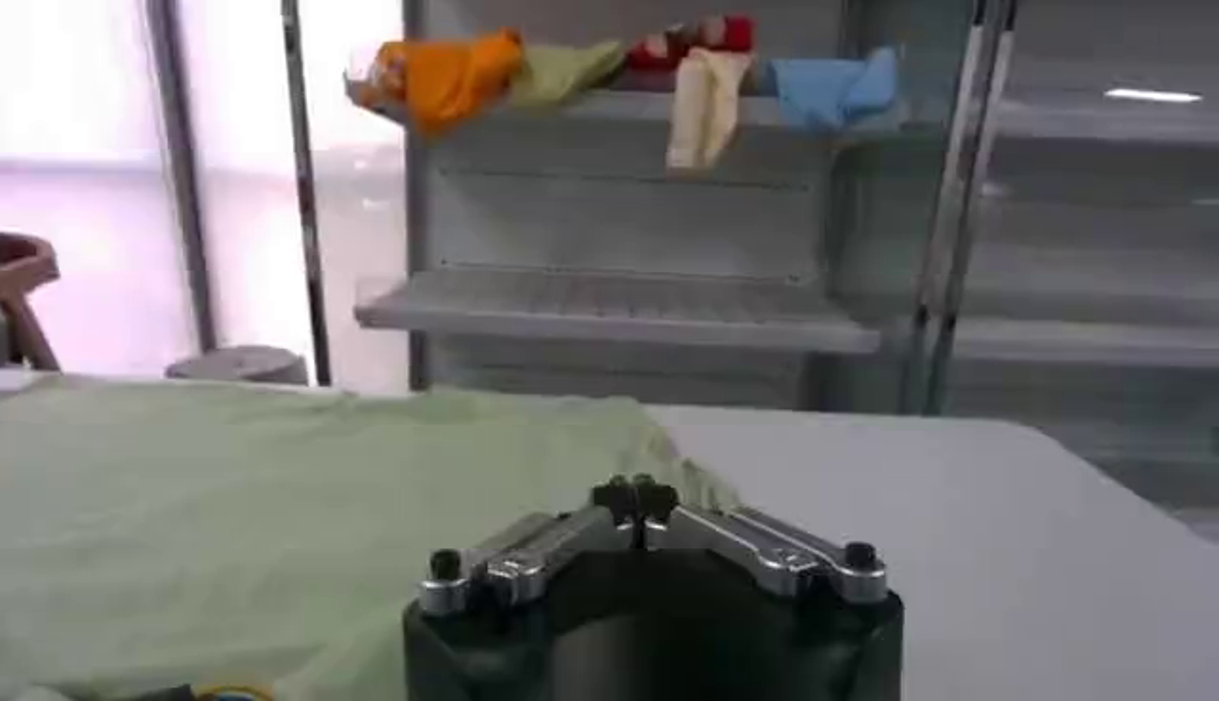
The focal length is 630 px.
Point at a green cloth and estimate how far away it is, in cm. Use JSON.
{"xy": [560, 69], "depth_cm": 92.9}
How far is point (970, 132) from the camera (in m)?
0.875
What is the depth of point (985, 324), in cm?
111.8
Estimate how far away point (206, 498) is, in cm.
36.9
